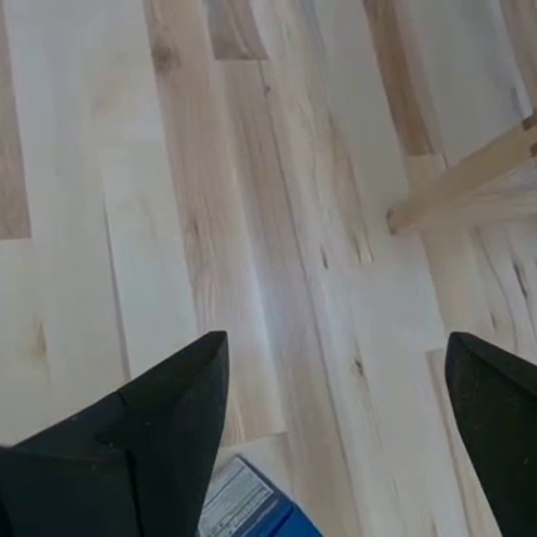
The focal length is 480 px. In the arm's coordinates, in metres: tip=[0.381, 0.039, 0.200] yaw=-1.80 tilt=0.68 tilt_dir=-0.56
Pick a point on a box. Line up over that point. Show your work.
Box: at (248, 509)
Spot straight below the gripper: (228, 389)
Gap right in the image ≈ 0.000 m
Gap up in the image ≈ -0.053 m
Image right, in the arm's axes = (cos(yaw), sin(yaw)) = (cos(-1.80), sin(-1.80)) = (-0.227, -0.974)
Image up, in the arm's axes = (-sin(yaw), cos(yaw)) = (0.974, -0.227)
Move = gap right × image right + gap up × image up = 0.000 × (-0.227, -0.974) + (-0.053) × (0.974, -0.227) = (-0.052, 0.012) m
Goal = tip + move = (0.381, 0.039) + (-0.052, 0.012) = (0.329, 0.051) m
Distance to move = √((-0.052)² + 0.012²) = 0.053 m
Lined up before the move (within 0.02 m)? 0.053 ≥ 0.02, so no
